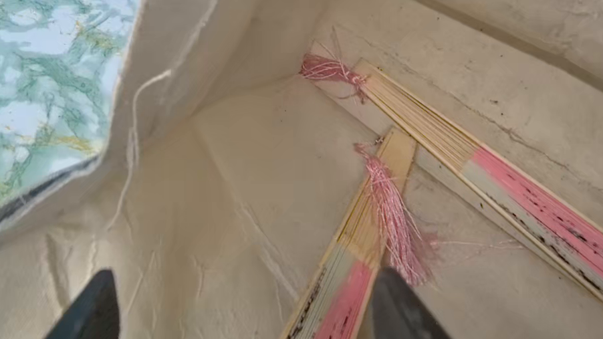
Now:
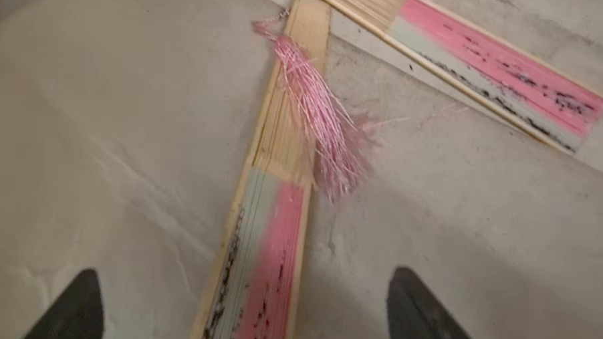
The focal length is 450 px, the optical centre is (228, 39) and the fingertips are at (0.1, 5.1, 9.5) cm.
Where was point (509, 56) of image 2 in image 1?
[563, 212]
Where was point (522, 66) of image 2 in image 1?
[574, 223]
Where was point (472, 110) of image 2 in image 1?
[528, 250]
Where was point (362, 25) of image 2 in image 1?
[442, 162]
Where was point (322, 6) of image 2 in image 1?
[410, 141]
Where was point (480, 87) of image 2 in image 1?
[537, 233]
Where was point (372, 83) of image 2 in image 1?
[444, 209]
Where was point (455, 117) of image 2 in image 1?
[511, 252]
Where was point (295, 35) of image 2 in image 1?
[384, 158]
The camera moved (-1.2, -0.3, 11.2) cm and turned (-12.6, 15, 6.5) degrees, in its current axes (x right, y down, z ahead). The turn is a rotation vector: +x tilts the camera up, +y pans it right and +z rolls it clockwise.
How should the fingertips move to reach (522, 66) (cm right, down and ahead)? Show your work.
Match in image 1: (574, 223)
Lens distortion: small
Without the rotation = (574, 223) rotated by (12.6, -15, -6.5) degrees = (413, 72)
Parallax in x = 413 - 522 = -109 px
Pixels from centre = 413 - 228 = 185 px
Depth = (focal length * move right - pixels from centre * move ahead) / parallax = (450 * (-1.2) - 185 * 11.2) / (-109) = (-540 - 2072) / (-109) = -2612 / (-109) = 24.0 cm
Right of the camera = (x - centre x) * depth / focal length = (522 - 228) * 24.0 / 450 = 15.7 cm
Down from the camera = (y - centre y) * depth / focal length = (66 - 39) * 24.0 / 450 = 1.4 cm
Offset = (right, down, depth) - fingertips = (15.7, 1.4, 24.0) - (0.1, 5.1, 9.5) = (15.6, -3.7, 14.5) cm
If I closed now, would that point be between the fingertips? no
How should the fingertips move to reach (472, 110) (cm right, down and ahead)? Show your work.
Match in image 1: (528, 250)
Lens distortion: small
Without the rotation = (528, 250) rotated by (12.6, -15, -6.5) degrees = (380, 99)
Parallax in x = 380 - 472 = -92 px
Pixels from centre = 380 - 228 = 152 px
Depth = (focal length * move right - pixels from centre * move ahead) / parallax = (450 * (-1.2) - 152 * 11.2) / (-92) = (-540 - 1702.4) / (-92) = -2242.4 / (-92) = 24.4 cm
Right of the camera: about 13.3 cm
Down from the camera: about 3.6 cm
Offset = (right, down, depth) - fingertips = (13.3, 3.6, 24.4) - (0.1, 5.1, 9.5) = (13.2, -1.5, 14.9) cm
If I closed now, would that point be between the fingertips? no
